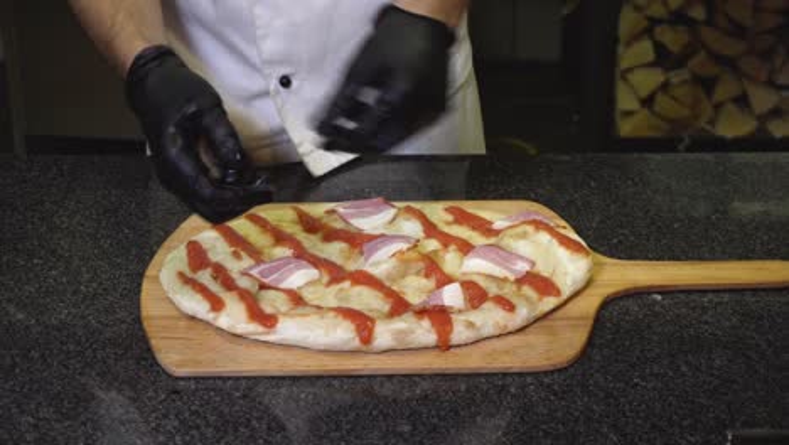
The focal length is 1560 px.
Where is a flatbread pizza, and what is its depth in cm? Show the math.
Location: (376, 273)
Edge pixels: (161, 280), (589, 270)
Size in the image = √((589 − 161)² + (280 − 270)²) = 428 px
Physical size ≈ 37.7 cm
Depth = focal length × physical size / size in the image = 1560 × 37.7 / 428 = 137.4 cm
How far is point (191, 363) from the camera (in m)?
1.264
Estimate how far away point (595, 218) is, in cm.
153.8
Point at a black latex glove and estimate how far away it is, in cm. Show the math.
Location: (191, 137)
Edge pixels: (140, 53), (238, 213)
Size in the image = √((238 − 140)² + (213 − 53)²) = 188 px
Physical size ≈ 16.7 cm
Depth = focal length × physical size / size in the image = 1560 × 16.7 / 188 = 138.6 cm
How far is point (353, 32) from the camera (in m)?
1.626
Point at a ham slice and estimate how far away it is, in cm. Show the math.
Location: (496, 263)
Edge pixels: (464, 260), (533, 267)
Size in the image = √((533 − 464)² + (267 − 260)²) = 69 px
Physical size ≈ 6.2 cm
Depth = focal length × physical size / size in the image = 1560 × 6.2 / 69 = 140.2 cm
